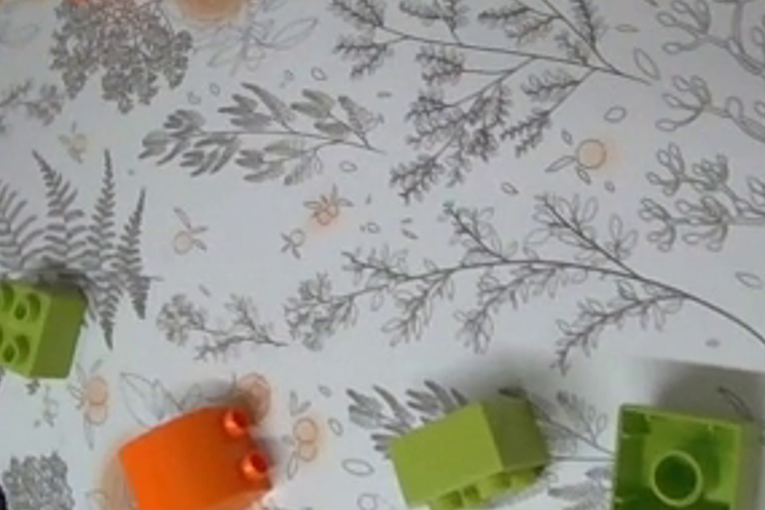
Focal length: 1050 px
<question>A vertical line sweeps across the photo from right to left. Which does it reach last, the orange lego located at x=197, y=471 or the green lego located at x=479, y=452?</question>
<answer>The orange lego</answer>
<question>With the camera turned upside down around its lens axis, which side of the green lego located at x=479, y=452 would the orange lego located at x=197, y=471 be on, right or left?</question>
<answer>Right</answer>
